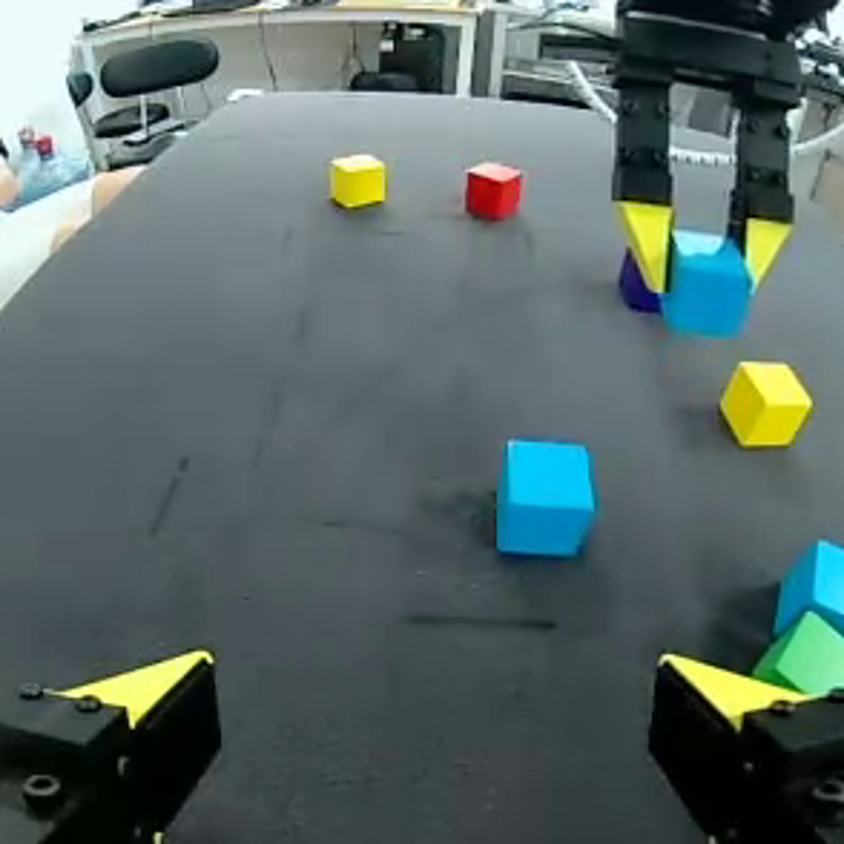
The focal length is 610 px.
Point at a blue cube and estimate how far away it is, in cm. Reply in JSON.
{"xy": [541, 515], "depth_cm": 20.6}
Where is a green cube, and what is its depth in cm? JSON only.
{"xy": [810, 658], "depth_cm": 16.1}
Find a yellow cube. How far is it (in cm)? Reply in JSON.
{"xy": [765, 403], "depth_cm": 24.7}
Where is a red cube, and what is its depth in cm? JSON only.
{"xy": [492, 179], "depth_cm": 39.5}
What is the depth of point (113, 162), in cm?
115.9
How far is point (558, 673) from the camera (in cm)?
18.9
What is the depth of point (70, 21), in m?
1.794
